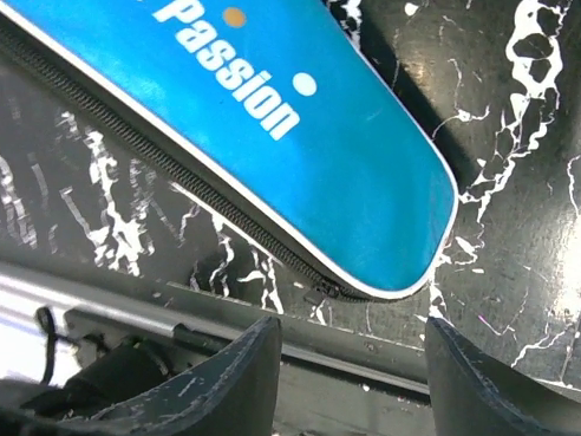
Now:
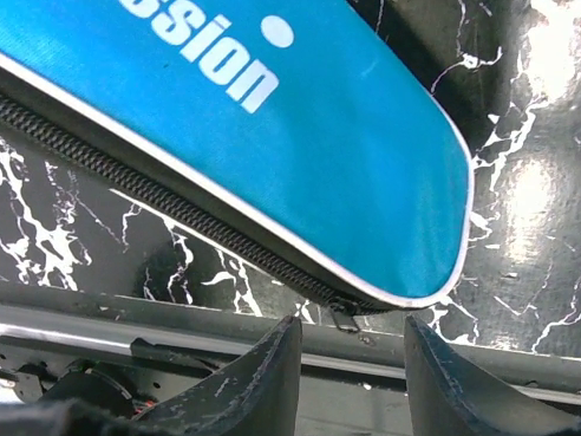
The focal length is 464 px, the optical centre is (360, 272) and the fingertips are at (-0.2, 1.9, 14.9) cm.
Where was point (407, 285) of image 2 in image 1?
[380, 280]
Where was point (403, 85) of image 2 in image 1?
[401, 128]
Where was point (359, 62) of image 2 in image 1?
[367, 109]
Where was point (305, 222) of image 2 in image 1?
[305, 221]
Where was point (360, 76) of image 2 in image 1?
[366, 120]
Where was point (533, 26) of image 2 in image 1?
[514, 92]
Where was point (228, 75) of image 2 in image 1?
[263, 112]
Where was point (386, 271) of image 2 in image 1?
[365, 266]
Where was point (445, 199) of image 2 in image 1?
[425, 216]
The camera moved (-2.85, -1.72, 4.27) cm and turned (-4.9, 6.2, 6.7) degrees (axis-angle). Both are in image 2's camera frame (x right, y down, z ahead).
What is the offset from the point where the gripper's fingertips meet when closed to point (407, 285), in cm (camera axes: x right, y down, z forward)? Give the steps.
Match in image 1: (380, 280)
Lens distortion: small
With the camera's turn undone = (380, 280) rotated by (4.9, -6.2, -6.7) degrees = (328, 241)
Disparity in x = 328 - 407 = -79 px
Pixels from centre = 328 - 360 = -32 px
Depth = (focal length * move right - pixels from centre * move ahead) / disparity = (464 * (-2.85) - (-32) * 4.27) / (-79) = (-1322.4 - (-136.64)) / (-79) = -1185.76 / (-79) = 15.0 cm
Right of the camera = (x - centre x) * depth / focal length = (407 - 360) * 15.0 / 464 = 1.5 cm
Down from the camera = (y - centre y) * depth / focal length = (285 - 272) * 15.0 / 464 = 0.4 cm
Offset = (right, down, depth) - fingertips = (1.5, 0.4, 15.0) - (-0.2, 1.9, 14.9) = (1.7, -1.5, 0.1) cm
Between the fingers? maybe
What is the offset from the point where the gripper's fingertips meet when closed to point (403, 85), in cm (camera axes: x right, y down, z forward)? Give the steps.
Match in image 1: (401, 128)
Lens distortion: small
With the camera's turn undone = (401, 128) rotated by (4.9, -6.2, -6.7) degrees = (331, 83)
Disparity in x = 331 - 403 = -72 px
Pixels from centre = 331 - 360 = -29 px
Depth = (focal length * move right - pixels from centre * move ahead) / disparity = (464 * (-2.85) - (-29) * 4.27) / (-72) = (-1322.4 - (-123.83)) / (-72) = -1198.57 / (-72) = 16.6 cm
Right of the camera = (x - centre x) * depth / focal length = (403 - 360) * 16.6 / 464 = 1.5 cm
Down from the camera = (y - centre y) * depth / focal length = (85 - 272) * 16.6 / 464 = -6.7 cm
Offset = (right, down, depth) - fingertips = (1.5, -6.7, 16.6) - (-0.2, 1.9, 14.9) = (1.7, -8.6, 1.7) cm
Between the fingers? no
